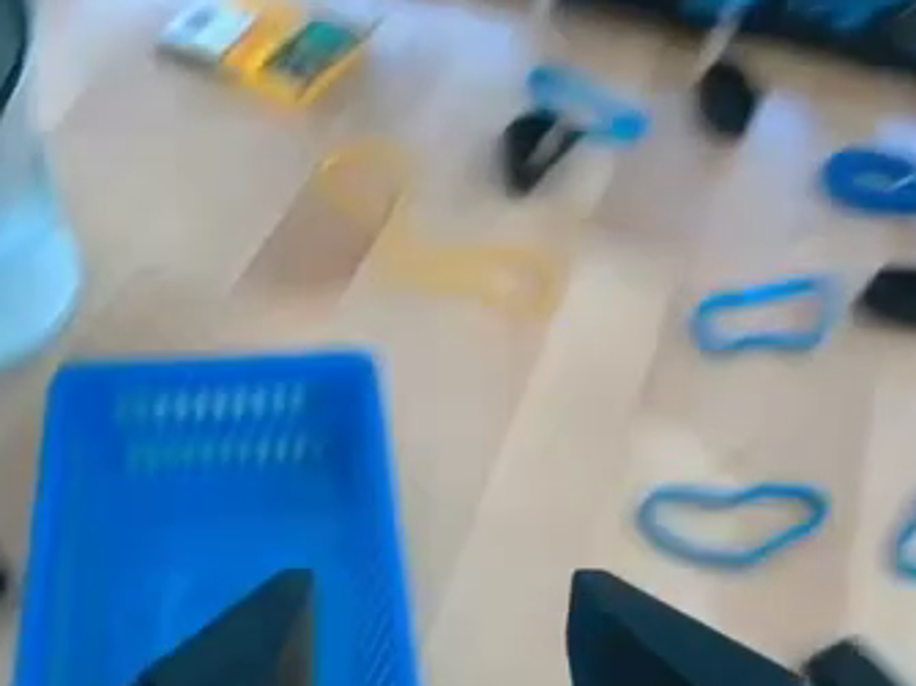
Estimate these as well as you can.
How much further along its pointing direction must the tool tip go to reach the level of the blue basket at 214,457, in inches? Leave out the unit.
8.9
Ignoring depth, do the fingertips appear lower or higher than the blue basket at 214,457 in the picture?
lower
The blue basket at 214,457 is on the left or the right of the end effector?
left
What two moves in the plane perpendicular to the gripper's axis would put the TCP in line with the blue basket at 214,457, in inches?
left 2.6, then down 2.4
